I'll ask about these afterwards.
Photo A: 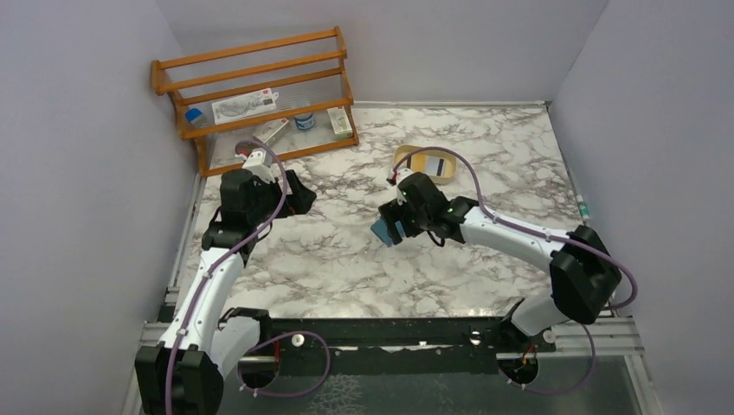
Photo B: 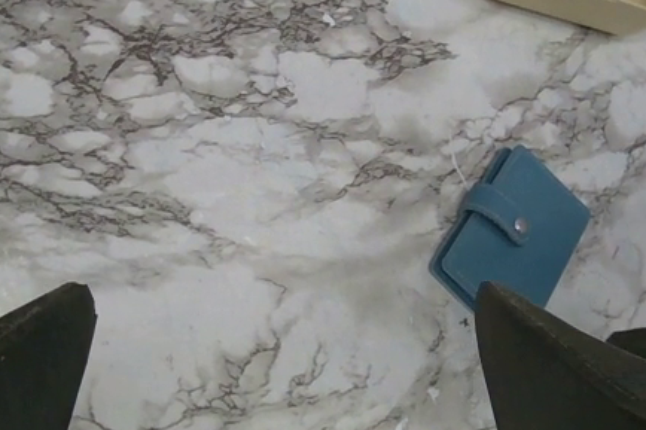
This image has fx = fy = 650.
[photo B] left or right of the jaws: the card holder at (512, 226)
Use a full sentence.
With the gripper as reference, the card holder at (512, 226) sits to the right.
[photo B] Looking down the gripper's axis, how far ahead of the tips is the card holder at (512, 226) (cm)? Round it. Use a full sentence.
Moving straight along its axis, the tool tip reaches the level of the card holder at (512, 226) after 16 cm.
